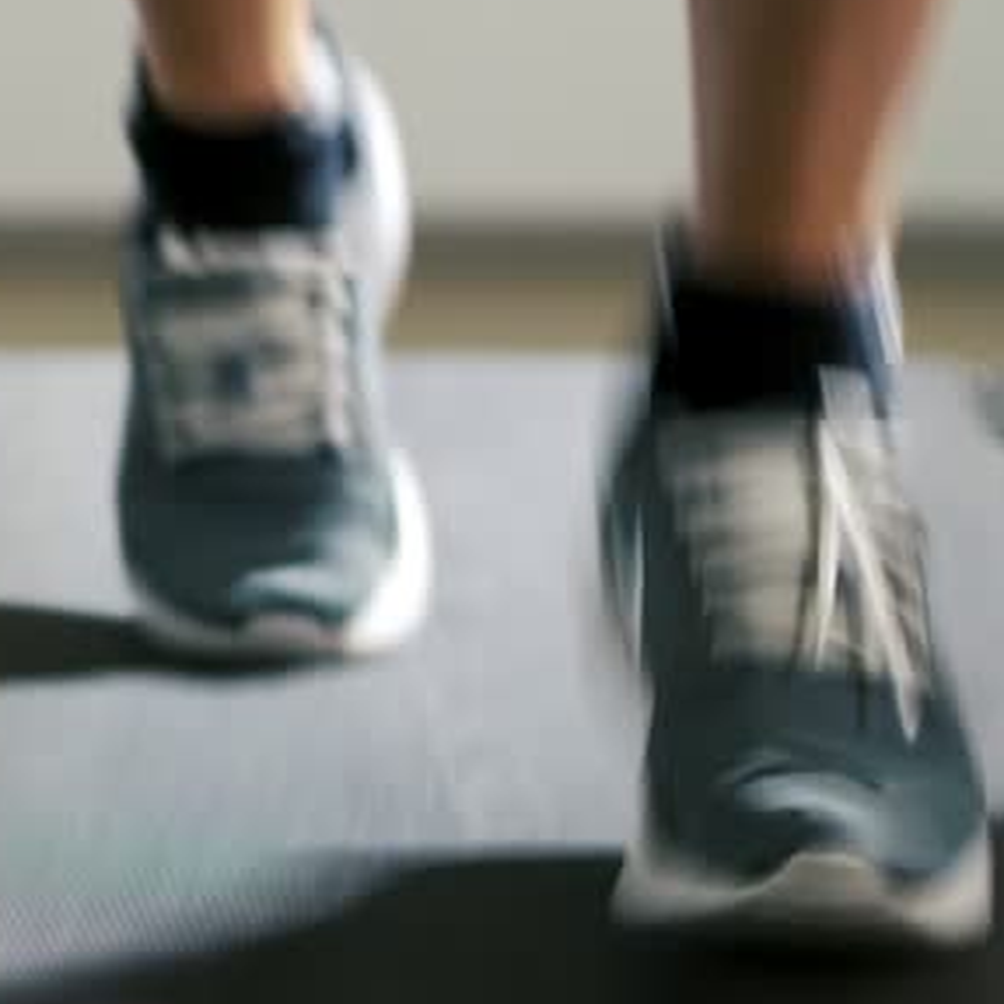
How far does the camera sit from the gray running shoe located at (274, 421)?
1.69 m.
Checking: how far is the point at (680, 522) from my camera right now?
1.45 m.
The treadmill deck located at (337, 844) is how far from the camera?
1.51 m.
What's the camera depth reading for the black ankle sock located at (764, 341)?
1.45 m.
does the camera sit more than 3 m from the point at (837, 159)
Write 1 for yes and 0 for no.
0
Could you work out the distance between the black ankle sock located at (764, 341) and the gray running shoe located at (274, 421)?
0.30 m.
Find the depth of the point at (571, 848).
1.51 m.
